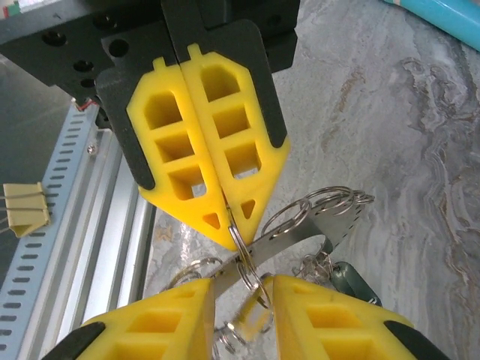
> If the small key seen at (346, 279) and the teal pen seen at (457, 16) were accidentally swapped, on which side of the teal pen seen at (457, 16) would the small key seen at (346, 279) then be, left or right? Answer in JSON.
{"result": "right"}
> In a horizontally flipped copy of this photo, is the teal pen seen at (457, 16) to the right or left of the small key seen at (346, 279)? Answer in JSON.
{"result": "left"}
